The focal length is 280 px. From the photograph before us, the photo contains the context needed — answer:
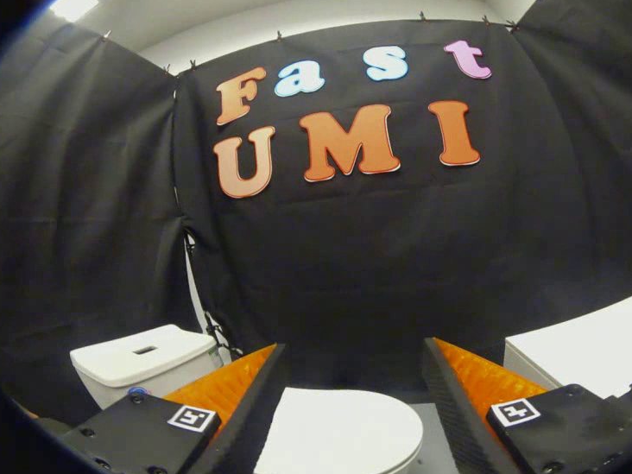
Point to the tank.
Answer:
(144, 361)

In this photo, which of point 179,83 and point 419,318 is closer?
point 419,318

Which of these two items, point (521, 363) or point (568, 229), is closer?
point (521, 363)

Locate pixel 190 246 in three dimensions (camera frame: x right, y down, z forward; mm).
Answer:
(-728, 63, 1523)

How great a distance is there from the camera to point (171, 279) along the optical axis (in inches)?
53.28

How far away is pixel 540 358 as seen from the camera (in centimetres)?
35.8

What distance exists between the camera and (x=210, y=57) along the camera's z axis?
141.0 centimetres

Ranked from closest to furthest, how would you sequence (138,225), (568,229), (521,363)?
(521,363) < (568,229) < (138,225)

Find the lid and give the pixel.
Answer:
(338, 434)

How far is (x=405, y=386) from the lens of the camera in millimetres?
1203

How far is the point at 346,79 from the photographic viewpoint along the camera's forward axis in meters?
1.130

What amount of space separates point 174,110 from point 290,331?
1647 millimetres

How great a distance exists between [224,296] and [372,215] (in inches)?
39.22

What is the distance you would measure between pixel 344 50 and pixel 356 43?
8.1 centimetres

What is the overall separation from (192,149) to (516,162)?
164.4 cm

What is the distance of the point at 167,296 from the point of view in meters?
1.302

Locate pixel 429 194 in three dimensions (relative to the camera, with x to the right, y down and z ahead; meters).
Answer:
(0.456, -0.198, 1.069)

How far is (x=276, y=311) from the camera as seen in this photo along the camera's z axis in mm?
1391

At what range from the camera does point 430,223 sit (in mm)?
1076
